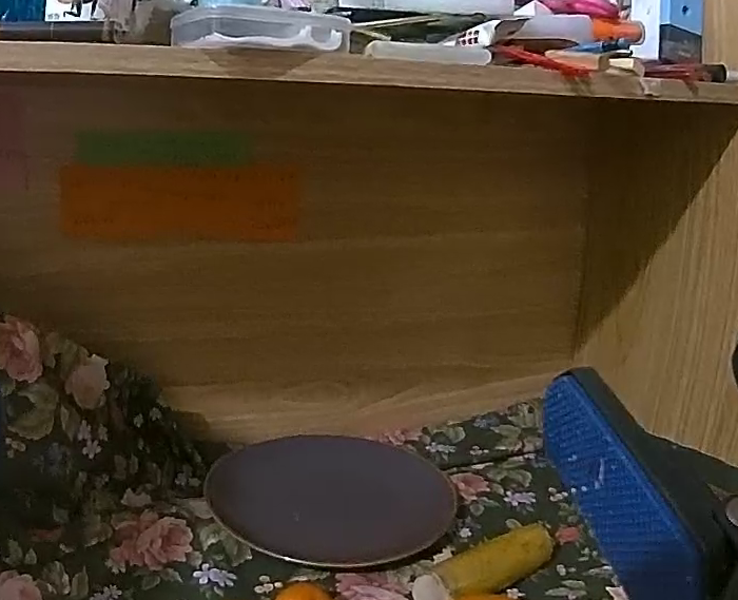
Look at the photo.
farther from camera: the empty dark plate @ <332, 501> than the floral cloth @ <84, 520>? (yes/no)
yes
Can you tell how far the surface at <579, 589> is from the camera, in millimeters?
about 402 millimeters
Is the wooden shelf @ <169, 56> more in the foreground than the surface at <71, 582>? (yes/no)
yes
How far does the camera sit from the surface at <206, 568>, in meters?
about 0.408 meters
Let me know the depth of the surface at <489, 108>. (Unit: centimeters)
about 59.9 centimeters
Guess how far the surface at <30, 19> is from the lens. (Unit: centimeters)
about 29.2 centimeters
